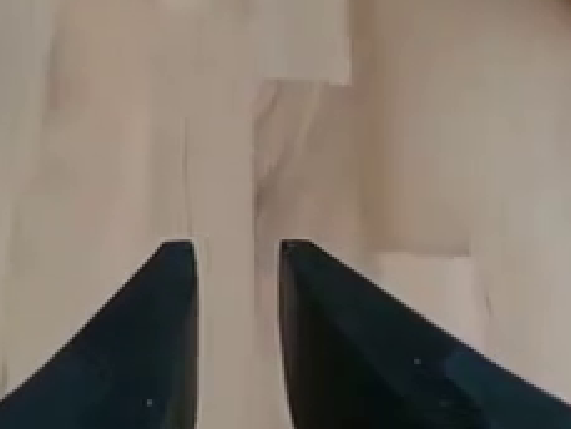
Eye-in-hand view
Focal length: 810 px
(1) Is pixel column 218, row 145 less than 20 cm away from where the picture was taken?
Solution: No.
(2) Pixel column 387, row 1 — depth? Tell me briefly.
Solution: Estimated at 40 cm.
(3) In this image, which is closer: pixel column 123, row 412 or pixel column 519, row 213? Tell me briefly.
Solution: Pixel column 123, row 412.
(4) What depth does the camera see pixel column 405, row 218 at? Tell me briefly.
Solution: Close to 36 cm.
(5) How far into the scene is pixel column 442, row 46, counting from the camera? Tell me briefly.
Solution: Close to 40 cm.
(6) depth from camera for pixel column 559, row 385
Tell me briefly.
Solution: Around 35 cm.
